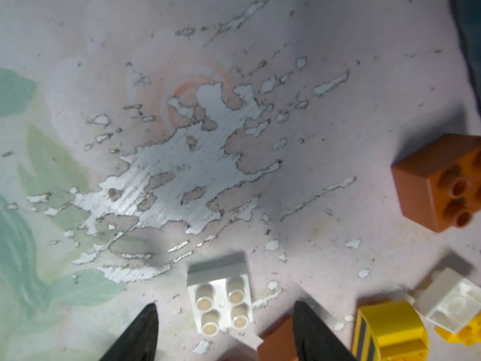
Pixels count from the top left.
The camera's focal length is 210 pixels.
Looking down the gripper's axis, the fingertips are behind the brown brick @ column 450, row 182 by eighteen millimetres.
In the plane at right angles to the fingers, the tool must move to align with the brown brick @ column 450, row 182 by ninety-five millimetres right and forty-nine millimetres up.
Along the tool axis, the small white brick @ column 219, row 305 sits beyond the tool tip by twelve millimetres.
